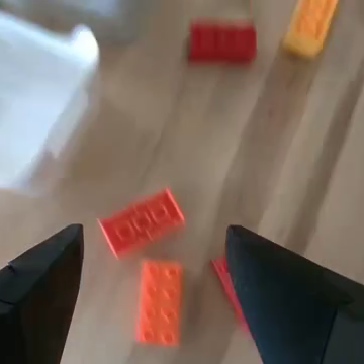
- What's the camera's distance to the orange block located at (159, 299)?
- 10.1 inches.
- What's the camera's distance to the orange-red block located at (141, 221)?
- 10.7 inches.
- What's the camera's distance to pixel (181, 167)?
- 12.0 inches.
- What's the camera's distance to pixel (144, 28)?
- 13.3 inches.
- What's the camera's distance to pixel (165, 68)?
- 13.0 inches.
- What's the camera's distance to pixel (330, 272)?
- 3.1 inches.
